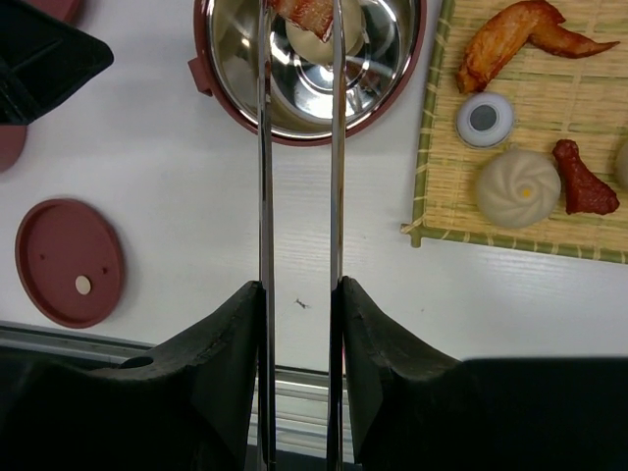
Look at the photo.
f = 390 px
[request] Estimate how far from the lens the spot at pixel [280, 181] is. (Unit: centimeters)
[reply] Approximately 35.6 centimeters.
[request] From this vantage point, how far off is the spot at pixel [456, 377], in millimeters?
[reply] Approximately 34 millimeters.
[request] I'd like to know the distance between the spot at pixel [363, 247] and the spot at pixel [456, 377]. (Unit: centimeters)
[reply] Approximately 32.0 centimeters.
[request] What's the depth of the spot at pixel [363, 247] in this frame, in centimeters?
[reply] Approximately 35.3 centimeters.
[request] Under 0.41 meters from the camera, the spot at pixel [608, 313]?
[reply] Yes.
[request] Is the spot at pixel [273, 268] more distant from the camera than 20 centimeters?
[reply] Yes.
